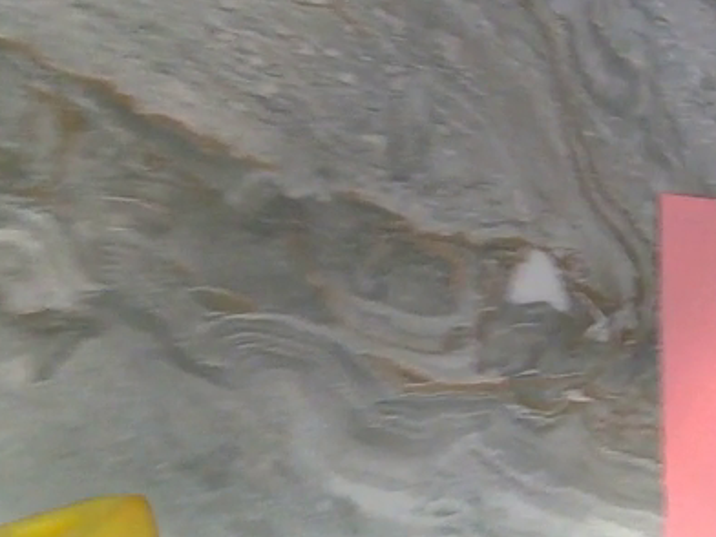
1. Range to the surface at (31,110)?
around 6.6in
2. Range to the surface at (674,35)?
around 9.7in
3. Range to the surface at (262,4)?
around 7.4in
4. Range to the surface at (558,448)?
around 8.3in
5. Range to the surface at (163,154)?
around 7.0in
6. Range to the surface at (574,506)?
around 8.4in
